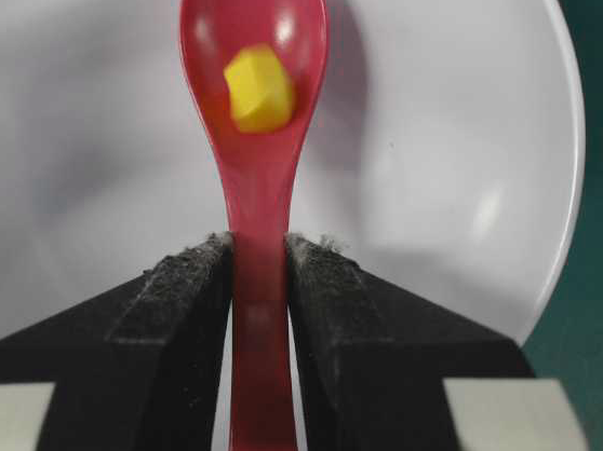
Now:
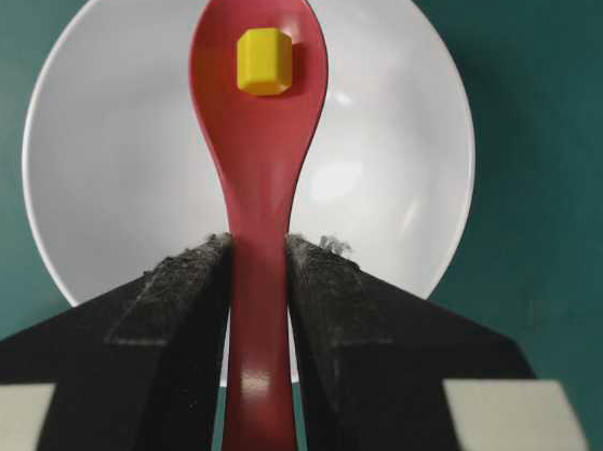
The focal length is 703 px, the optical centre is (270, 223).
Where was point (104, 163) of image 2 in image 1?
[29, 166]
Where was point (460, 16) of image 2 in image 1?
out of view
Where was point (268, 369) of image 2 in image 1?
moved
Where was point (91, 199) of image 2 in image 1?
[12, 219]
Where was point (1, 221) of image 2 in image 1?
out of view
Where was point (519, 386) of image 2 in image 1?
on the gripper
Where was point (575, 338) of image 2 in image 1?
out of view
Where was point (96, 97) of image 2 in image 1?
[5, 74]
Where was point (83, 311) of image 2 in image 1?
on the gripper
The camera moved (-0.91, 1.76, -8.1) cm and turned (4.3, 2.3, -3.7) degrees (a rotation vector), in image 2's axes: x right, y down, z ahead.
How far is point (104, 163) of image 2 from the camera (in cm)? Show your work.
Same point in image 1: (29, 166)
Lens distortion: small
Corrected for the turn = (29, 166) rotated by (-4.3, -2.3, 3.7) degrees = (1, 202)
Parallax in x = 1 − 104 = -103 px
Pixels from centre = 1 − 270 = -269 px
Depth = (focal length × move right − pixels from centre × move ahead) ÷ parallax = (703 × (-0.91) − (-269) × (-8.1)) ÷ (-103) = (-639.73 − 2178.9) ÷ (-103) = -2818.63 ÷ (-103) = 27.4 cm
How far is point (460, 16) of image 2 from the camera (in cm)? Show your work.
Same point in image 1: out of view, so can't triangulate
Depth ≈ 29.9 cm
